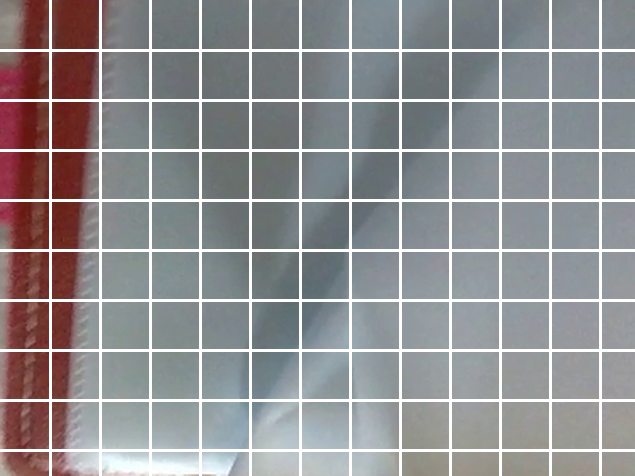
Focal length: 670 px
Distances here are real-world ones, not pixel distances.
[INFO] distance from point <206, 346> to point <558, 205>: 57 mm.
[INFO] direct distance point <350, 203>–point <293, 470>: 44 mm.
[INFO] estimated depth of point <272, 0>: 86 mm.
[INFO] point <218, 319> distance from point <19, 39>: 47 mm.
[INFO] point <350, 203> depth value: 96 mm.
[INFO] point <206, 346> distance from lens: 102 mm.
